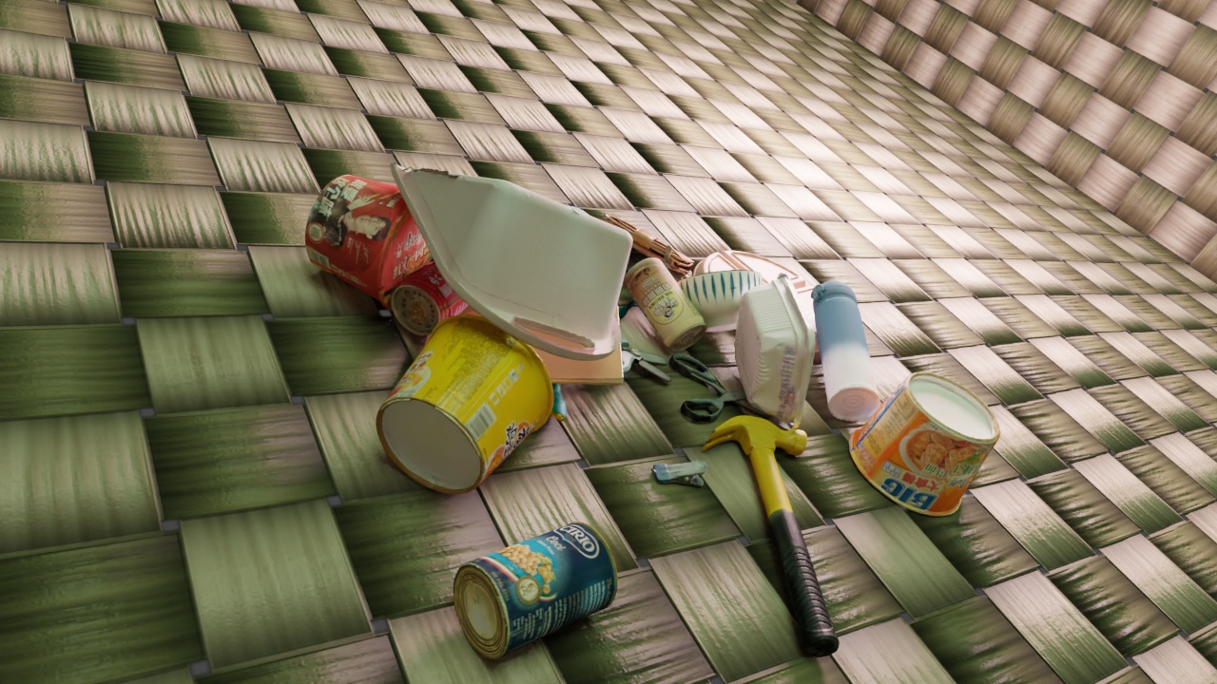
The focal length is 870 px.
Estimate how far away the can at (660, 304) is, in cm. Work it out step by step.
Edges: (636, 263), (693, 344)
True size parallel to the image plane ≈ 12.6 cm
Apparent size = √((693 − 636)² + (344 − 263)²) = 99 px
Depth = focal length × true size / apparent size = 870 × 12.6 / 99 = 110.7 cm
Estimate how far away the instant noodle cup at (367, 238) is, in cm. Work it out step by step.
Edges: (316, 197), (429, 262)
True size parallel to the image plane ≈ 14.3 cm
Apparent size = √((429 − 316)² + (262 − 197)²) = 130 px
Depth = focal length × true size / apparent size = 870 × 14.3 / 130 = 95.7 cm
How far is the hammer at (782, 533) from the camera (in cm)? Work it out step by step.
Edges: (722, 422), (836, 649)
True size parallel to the image plane ≈ 26.0 cm
Apparent size = √((836 − 722)² + (649 − 422)²) = 254 px
Depth = focal length × true size / apparent size = 870 × 26.0 / 254 = 89.1 cm
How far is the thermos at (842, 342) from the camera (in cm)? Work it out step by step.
Edges: (827, 281), (859, 422)
True size parallel to the image plane ≈ 19.4 cm
Apparent size = √((859 − 827)² + (422 − 281)²) = 145 px
Depth = focal length × true size / apparent size = 870 × 19.4 / 145 = 116.4 cm
